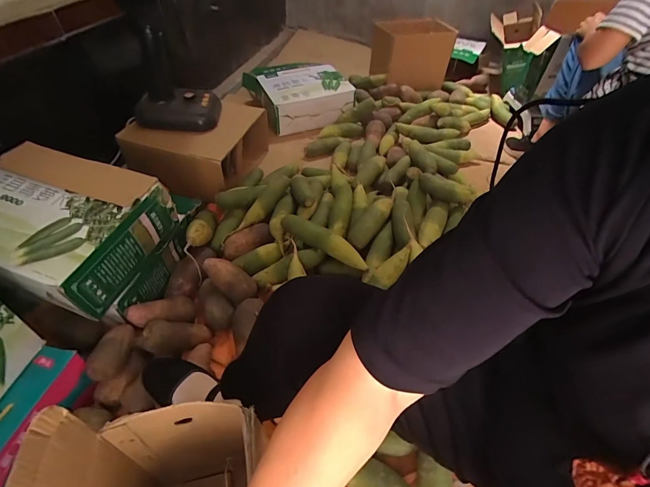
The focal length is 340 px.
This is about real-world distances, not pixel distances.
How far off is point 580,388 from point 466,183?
108.2cm

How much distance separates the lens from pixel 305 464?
232 mm

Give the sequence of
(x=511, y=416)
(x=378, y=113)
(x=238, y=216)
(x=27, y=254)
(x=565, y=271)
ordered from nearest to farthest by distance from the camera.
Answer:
(x=565, y=271), (x=511, y=416), (x=27, y=254), (x=238, y=216), (x=378, y=113)

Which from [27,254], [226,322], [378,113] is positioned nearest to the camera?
[27,254]

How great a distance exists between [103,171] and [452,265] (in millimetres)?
778

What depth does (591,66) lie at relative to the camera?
98.6cm

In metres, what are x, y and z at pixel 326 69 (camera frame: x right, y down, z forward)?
(0.009, -0.820, 1.602)

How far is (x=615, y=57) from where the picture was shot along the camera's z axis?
38.24 inches

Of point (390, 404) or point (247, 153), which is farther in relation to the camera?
point (247, 153)

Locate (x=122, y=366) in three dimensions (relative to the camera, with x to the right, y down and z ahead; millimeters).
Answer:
(-388, 235, 656)

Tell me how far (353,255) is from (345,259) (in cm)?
2.3

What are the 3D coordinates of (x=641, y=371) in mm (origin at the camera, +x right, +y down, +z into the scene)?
(172, 70, 186)

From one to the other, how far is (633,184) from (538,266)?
0.202 ft

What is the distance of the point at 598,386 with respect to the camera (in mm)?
218

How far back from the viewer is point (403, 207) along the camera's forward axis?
0.922 meters

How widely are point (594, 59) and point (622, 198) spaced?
112.6 centimetres

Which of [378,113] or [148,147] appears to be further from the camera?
[378,113]

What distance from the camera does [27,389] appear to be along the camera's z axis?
1.887 ft

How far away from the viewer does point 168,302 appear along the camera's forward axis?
0.769 metres

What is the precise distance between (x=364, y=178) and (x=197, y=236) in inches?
22.47

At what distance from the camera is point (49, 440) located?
261 millimetres

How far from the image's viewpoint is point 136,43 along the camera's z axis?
104.7cm
